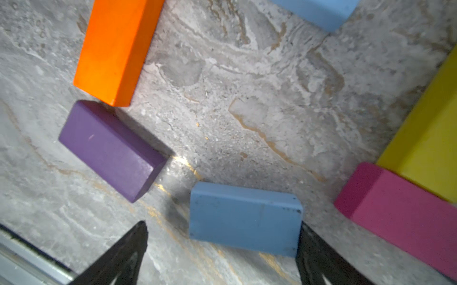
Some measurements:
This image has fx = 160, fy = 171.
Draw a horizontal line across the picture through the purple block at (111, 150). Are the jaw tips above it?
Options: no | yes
no
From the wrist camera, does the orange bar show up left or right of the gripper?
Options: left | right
left
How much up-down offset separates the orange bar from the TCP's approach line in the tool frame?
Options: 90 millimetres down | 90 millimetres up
90 millimetres up
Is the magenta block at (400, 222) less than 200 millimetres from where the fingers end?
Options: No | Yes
Yes
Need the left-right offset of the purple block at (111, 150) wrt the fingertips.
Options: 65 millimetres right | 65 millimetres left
65 millimetres left
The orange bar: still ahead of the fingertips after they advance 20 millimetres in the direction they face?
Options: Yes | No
Yes
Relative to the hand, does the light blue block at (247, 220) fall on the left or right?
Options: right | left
right
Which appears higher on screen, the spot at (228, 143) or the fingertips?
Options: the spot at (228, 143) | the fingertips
the spot at (228, 143)
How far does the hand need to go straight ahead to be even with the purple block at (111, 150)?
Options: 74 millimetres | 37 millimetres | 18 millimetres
18 millimetres
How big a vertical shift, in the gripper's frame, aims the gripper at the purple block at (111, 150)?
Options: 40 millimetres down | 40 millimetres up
40 millimetres up
